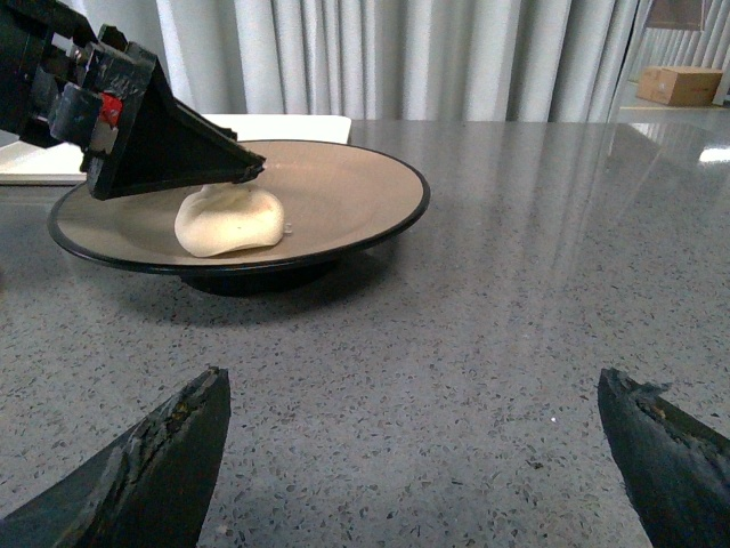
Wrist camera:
Looking at this photo, what's the depth of the surface at (399, 311)? Give it in metres. Leave out the unit.
0.253
Farther one, the surface at (191, 388) or the countertop @ (479, 332)?
countertop @ (479, 332)
I want to know how far the surface at (374, 267) is from the camera. Give it in metres. Leave out the unit.
0.297
Find the distance between the surface at (375, 480) and the camera. Give it in metres. Leave out the unit.
0.161
